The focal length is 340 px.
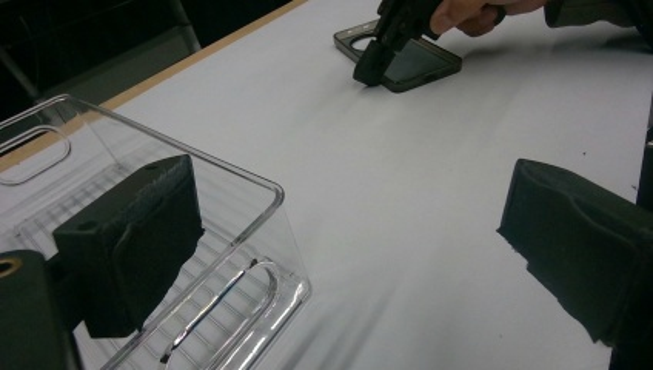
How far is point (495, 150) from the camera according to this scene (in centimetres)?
24.8

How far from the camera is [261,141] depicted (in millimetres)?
308

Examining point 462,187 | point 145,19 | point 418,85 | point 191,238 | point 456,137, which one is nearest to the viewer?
point 191,238

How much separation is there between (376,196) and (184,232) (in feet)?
0.539

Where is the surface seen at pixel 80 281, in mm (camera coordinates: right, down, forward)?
(-46, 18, 63)

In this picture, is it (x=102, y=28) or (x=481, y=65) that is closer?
(x=481, y=65)

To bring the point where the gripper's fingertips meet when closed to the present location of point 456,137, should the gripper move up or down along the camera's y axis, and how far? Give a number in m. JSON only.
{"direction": "up", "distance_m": 0.040}

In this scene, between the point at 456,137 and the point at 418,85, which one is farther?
the point at 418,85

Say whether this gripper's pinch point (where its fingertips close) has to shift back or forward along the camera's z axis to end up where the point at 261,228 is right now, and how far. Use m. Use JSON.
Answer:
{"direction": "forward", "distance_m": 0.025}

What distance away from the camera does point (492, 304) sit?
0.166 metres

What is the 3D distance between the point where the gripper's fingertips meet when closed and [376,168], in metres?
0.147

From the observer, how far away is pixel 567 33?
0.357m

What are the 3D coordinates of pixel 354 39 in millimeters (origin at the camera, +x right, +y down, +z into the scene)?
(37, -187, 427)

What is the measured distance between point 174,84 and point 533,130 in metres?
0.416

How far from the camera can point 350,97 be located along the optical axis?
337 mm

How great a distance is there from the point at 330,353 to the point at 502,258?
0.107 m

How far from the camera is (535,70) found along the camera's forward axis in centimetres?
31.8

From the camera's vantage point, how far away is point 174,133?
346 mm

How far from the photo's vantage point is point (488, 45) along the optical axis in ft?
1.208

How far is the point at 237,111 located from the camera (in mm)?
356

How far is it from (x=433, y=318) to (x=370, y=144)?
151mm

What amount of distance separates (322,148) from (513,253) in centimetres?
16.1

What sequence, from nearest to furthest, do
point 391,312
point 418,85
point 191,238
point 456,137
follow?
point 191,238
point 391,312
point 456,137
point 418,85

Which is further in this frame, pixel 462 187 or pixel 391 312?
pixel 462 187

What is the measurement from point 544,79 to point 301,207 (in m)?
0.254

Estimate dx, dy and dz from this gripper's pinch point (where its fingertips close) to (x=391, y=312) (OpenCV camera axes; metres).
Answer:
(0.024, 0.063, 0.061)

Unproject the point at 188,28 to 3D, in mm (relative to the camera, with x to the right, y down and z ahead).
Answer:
(-693, -791, 1676)
